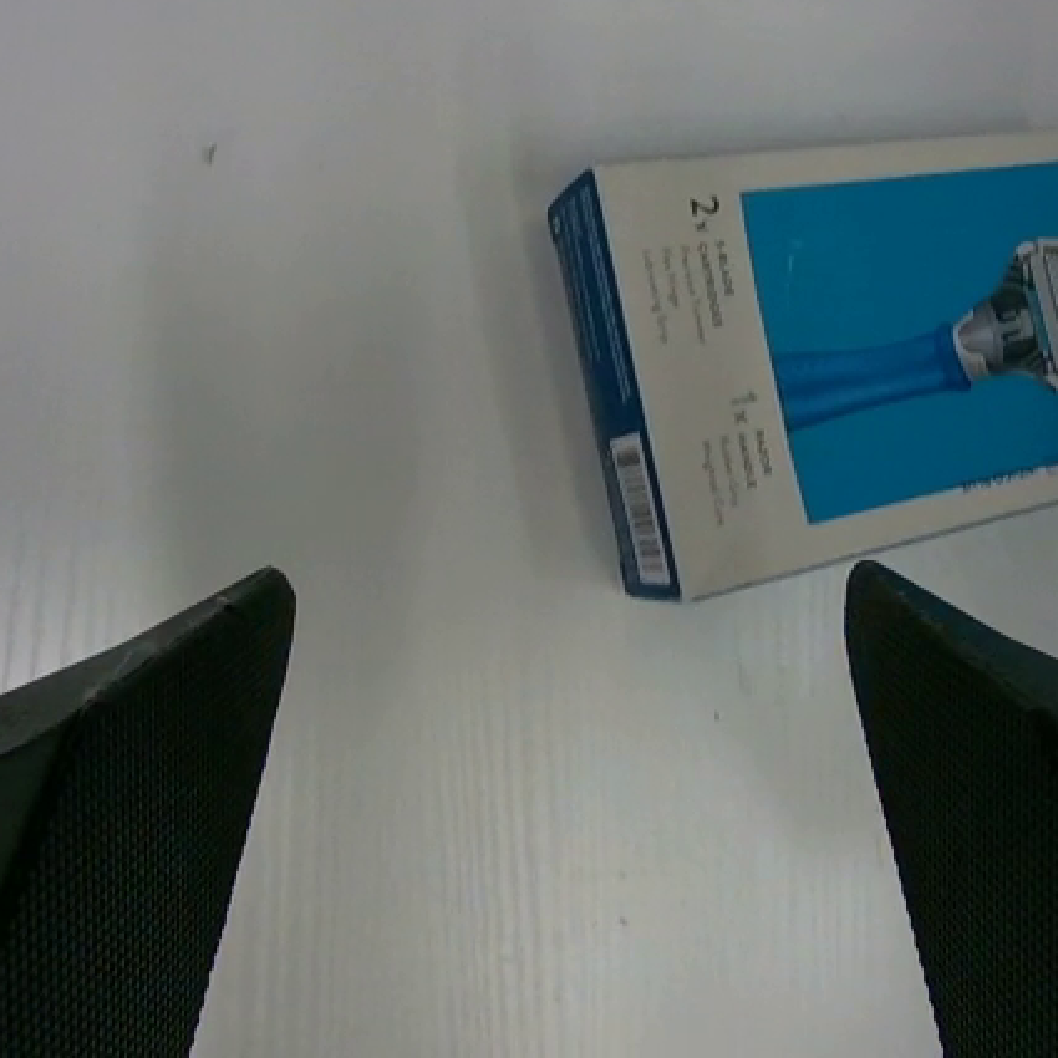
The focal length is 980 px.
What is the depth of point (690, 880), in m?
0.273
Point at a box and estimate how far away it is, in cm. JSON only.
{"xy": [850, 347], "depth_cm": 26.4}
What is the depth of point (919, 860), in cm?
11.7
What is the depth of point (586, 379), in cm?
26.9
